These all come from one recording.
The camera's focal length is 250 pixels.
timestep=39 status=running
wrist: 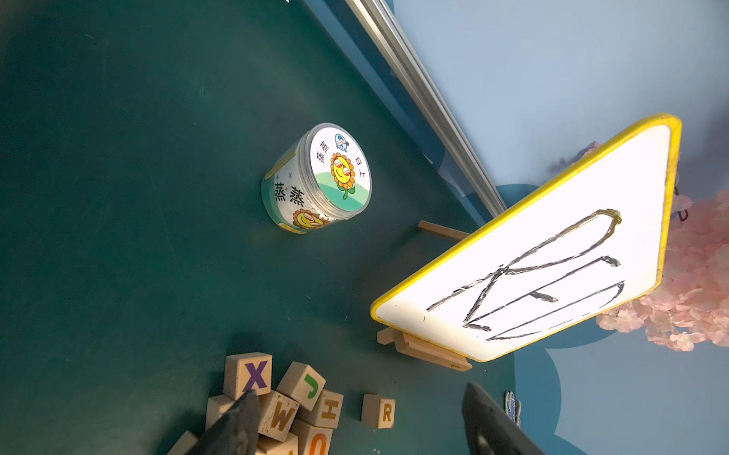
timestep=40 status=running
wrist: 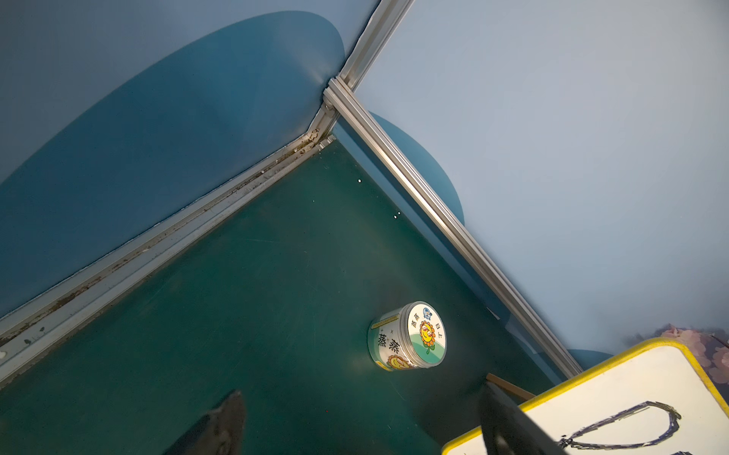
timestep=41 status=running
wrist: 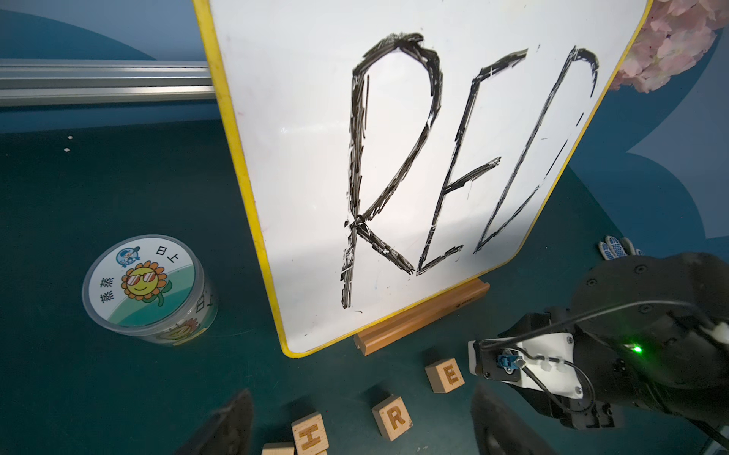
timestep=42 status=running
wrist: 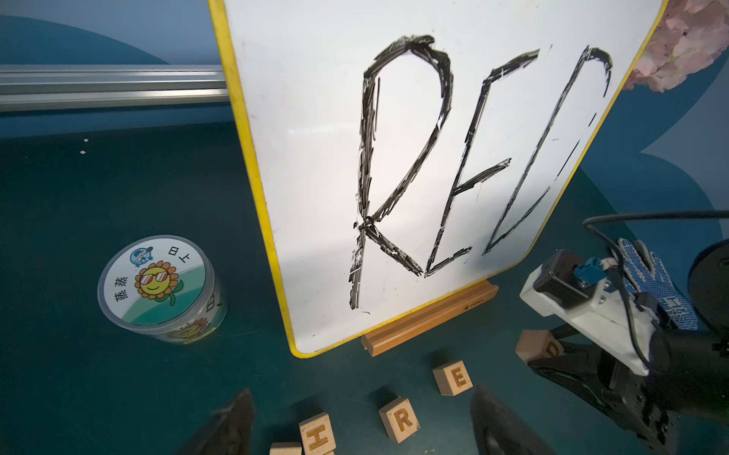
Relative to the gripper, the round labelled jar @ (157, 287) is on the left.
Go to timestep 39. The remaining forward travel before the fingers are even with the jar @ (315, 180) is 0.151 m.
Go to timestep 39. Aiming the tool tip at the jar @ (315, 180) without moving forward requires 0.036 m left and 0.038 m up.
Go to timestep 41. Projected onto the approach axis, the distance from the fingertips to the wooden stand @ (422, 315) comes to 0.169 m.
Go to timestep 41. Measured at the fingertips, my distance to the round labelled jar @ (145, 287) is 0.216 m.
